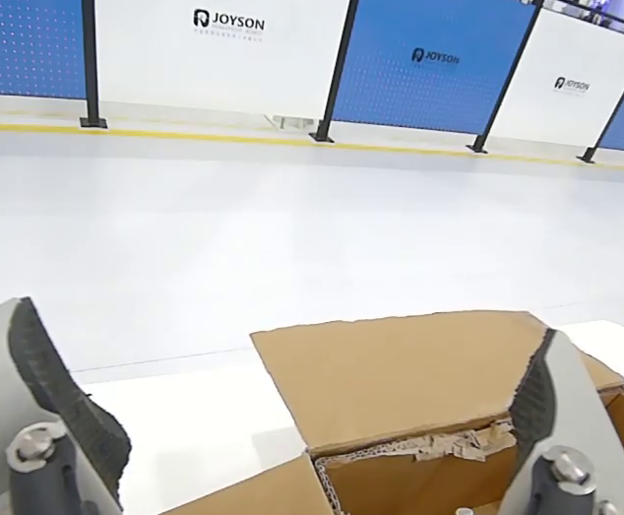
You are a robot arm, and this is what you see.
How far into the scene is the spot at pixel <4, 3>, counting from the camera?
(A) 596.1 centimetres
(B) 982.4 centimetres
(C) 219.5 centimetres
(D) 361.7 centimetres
(C)
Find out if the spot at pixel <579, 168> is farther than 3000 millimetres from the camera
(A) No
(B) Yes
(B)
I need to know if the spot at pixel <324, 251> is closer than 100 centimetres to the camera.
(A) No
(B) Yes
(A)
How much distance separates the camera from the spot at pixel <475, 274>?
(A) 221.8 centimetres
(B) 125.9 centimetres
(A)
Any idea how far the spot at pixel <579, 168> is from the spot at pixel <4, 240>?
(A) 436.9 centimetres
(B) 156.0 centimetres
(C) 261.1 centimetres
(A)
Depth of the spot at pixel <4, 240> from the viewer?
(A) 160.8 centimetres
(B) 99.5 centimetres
(A)
